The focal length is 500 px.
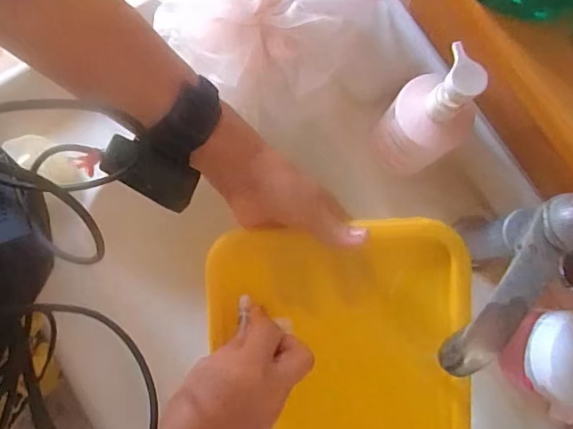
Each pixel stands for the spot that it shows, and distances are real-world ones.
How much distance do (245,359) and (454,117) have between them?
260mm

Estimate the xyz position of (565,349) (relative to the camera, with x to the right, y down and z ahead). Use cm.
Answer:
(22.9, 11.1, 43.0)

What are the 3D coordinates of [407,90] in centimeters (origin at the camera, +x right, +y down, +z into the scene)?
(10.4, -10.7, 44.2)

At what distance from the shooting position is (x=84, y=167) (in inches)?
13.81

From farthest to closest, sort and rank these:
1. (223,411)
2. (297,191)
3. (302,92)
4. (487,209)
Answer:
(487,209), (302,92), (297,191), (223,411)

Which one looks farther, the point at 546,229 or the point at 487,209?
the point at 487,209

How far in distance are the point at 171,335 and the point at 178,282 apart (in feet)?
0.178

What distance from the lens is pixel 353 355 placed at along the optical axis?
1.651 ft

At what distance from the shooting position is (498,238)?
439 mm

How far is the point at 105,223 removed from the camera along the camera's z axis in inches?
20.05

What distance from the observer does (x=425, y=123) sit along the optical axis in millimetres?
430

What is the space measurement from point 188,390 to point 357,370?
0.198 metres

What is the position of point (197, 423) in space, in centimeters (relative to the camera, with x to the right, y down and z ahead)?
(-6.1, 14.3, 34.1)

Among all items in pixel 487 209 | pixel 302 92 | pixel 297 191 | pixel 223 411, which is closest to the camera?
pixel 223 411

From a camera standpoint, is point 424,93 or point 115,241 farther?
point 115,241

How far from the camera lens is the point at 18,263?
0.386m

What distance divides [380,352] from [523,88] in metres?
0.308

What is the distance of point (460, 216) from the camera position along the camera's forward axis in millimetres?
538

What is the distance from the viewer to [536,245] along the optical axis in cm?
37.3

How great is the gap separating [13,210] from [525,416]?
0.541 m

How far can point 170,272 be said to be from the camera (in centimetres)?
52.1

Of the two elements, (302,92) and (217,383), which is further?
(302,92)

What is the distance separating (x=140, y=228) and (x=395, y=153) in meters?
0.268
